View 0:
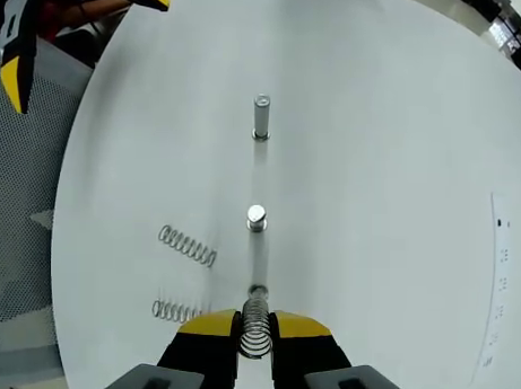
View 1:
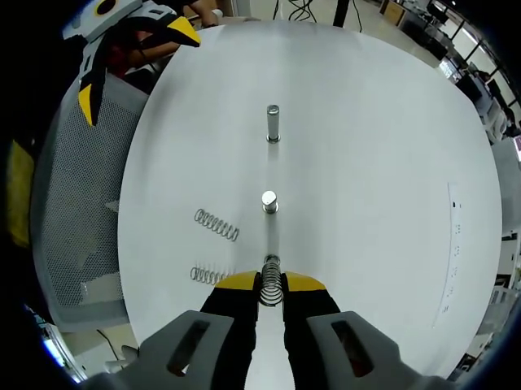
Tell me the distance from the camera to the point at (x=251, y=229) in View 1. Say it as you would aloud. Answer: nineteen centimetres
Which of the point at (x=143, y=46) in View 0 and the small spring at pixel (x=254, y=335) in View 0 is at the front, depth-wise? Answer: the small spring at pixel (x=254, y=335) in View 0
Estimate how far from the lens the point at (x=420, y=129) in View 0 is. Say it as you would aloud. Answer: twenty-three centimetres
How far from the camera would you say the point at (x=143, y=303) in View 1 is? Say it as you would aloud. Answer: seventeen centimetres
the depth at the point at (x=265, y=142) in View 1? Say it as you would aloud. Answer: twenty centimetres
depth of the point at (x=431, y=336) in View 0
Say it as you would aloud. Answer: eighteen centimetres
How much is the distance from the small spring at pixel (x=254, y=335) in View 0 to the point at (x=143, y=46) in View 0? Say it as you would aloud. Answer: thirty-six centimetres
